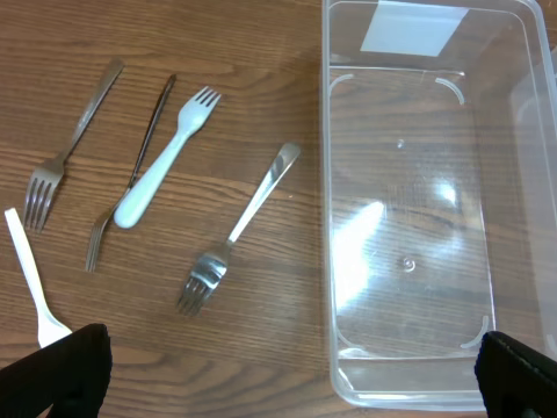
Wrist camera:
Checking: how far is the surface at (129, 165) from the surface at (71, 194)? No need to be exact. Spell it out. Fifty-seven millimetres.
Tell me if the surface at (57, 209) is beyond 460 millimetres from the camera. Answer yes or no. No.
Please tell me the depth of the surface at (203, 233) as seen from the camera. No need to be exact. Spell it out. Three hundred forty-nine millimetres.
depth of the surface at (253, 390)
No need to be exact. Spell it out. Three hundred nineteen millimetres.
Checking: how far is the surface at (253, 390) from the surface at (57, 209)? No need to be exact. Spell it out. Two hundred thirty-seven millimetres.
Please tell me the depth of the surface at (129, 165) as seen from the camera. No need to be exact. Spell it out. Three hundred sixty-one millimetres.
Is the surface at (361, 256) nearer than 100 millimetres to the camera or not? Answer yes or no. No.
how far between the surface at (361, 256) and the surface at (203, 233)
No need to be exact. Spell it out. One hundred forty-seven millimetres.
